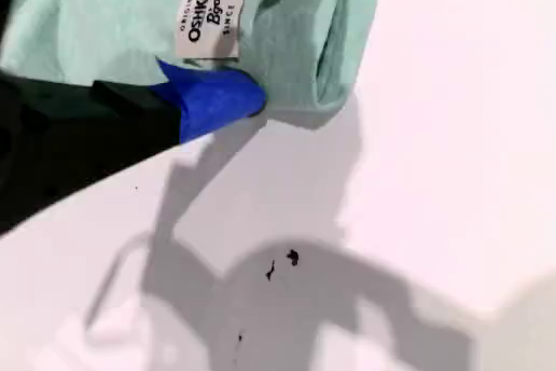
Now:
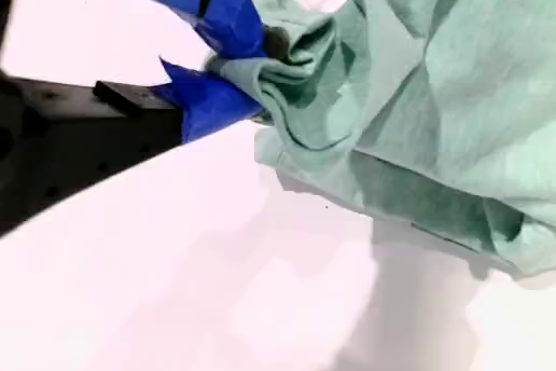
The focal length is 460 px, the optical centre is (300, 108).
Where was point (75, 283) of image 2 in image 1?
out of view
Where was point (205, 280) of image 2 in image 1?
out of view
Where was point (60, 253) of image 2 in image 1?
out of view
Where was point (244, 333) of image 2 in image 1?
out of view
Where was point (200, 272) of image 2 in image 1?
out of view
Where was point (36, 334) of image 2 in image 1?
out of view
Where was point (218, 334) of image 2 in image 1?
out of view
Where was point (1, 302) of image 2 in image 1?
out of view
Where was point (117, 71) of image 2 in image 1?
out of view
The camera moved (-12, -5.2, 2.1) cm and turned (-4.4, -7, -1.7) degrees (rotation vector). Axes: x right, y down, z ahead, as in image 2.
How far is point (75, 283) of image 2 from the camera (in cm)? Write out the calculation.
Match in image 1: out of view, so can't triangulate
Depth by eye ≈ 27.9 cm
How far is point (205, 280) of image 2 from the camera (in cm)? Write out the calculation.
Match in image 1: out of view, so can't triangulate
Depth by eye ≈ 21.7 cm
